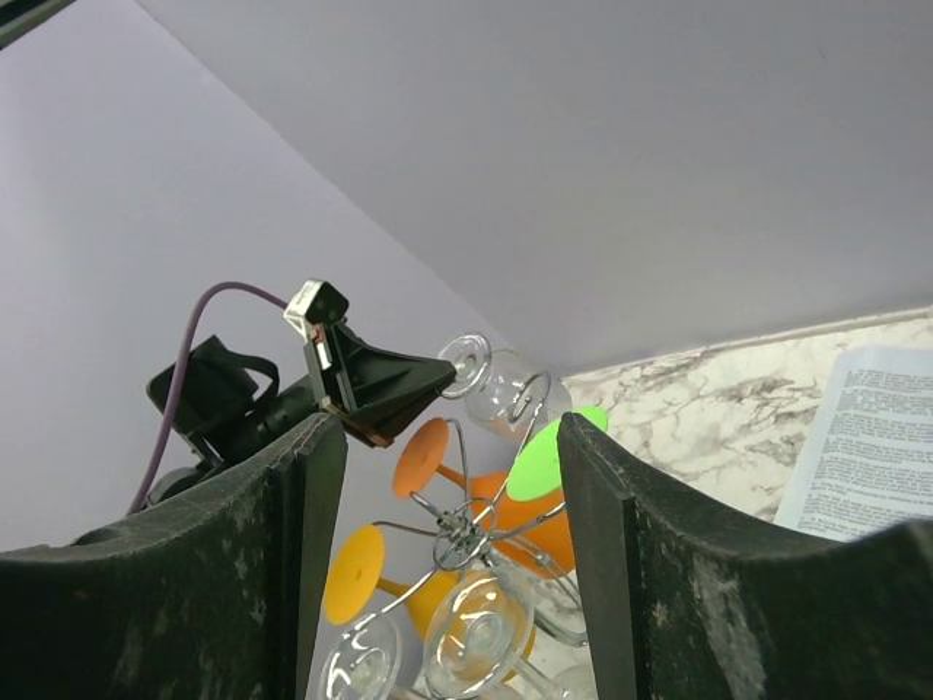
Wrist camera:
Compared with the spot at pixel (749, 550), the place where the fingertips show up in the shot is higher.
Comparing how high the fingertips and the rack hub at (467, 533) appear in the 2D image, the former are higher.
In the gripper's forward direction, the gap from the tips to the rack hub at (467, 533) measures 7.4 cm.
